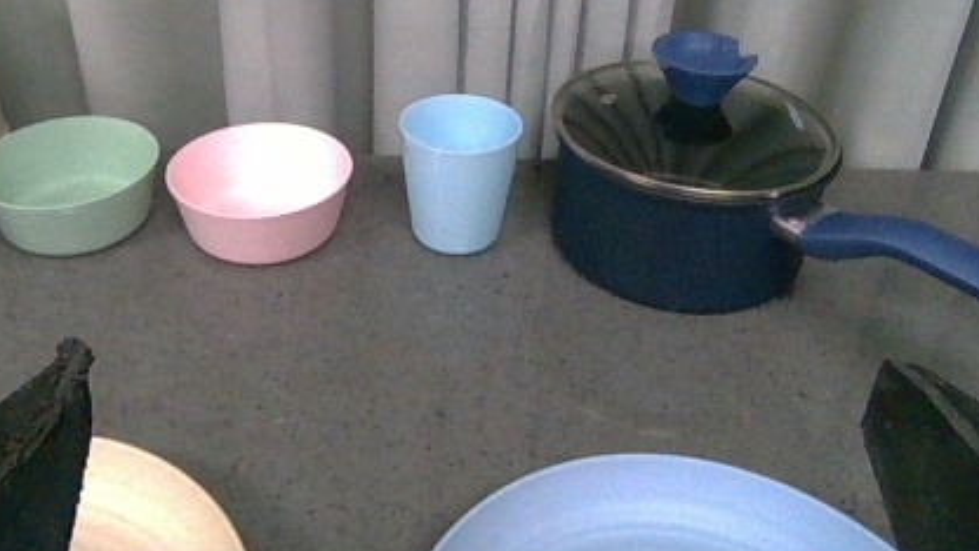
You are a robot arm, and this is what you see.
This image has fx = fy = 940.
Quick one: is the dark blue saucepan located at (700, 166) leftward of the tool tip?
No

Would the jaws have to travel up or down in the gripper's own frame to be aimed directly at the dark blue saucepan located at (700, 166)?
down

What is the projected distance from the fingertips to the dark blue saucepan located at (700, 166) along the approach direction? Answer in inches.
14.8

